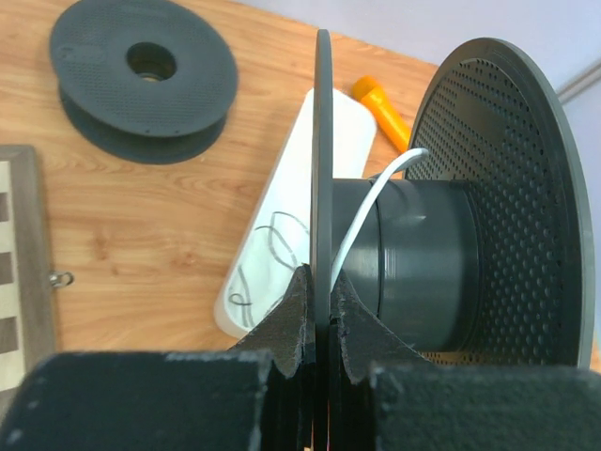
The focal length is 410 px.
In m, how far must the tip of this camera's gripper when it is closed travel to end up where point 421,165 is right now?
0.111

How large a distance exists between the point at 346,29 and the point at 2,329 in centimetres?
64.3

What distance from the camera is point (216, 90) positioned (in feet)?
1.615

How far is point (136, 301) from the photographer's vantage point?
43.9 cm

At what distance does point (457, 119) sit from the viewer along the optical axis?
0.182 meters

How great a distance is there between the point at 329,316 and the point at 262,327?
0.054 feet

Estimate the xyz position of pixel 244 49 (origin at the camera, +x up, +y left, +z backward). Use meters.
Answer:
(0.265, 0.083, -0.619)

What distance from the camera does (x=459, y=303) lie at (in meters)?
0.154

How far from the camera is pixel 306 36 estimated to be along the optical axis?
0.678 meters

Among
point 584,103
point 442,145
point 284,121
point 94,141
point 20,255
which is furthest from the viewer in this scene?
point 584,103

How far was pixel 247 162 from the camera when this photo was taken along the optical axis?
0.549 m

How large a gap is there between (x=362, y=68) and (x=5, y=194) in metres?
0.547

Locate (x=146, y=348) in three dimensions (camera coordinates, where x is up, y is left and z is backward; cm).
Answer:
(-12.6, 15.8, -42.6)

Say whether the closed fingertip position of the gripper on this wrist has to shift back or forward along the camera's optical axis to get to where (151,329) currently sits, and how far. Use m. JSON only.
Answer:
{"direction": "forward", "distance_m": 0.285}

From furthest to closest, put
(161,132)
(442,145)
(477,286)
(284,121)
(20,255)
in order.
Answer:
(284,121)
(161,132)
(20,255)
(442,145)
(477,286)

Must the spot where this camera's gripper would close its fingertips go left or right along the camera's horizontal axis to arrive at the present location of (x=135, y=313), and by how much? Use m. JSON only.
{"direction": "left", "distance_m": 0.180}

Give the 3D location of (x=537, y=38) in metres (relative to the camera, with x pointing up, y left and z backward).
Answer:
(0.347, -0.441, -0.725)

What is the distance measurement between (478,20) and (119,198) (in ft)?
2.114

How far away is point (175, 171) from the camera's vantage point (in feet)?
1.667

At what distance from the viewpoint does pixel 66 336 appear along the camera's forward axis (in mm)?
405

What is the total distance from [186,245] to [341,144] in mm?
252

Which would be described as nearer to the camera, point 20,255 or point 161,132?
point 20,255

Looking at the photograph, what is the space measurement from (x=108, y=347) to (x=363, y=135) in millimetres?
395

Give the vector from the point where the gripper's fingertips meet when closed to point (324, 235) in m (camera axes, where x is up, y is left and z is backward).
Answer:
(0.016, 0.002, 0.050)

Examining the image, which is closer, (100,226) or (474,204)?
(474,204)

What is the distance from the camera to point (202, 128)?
1.529ft
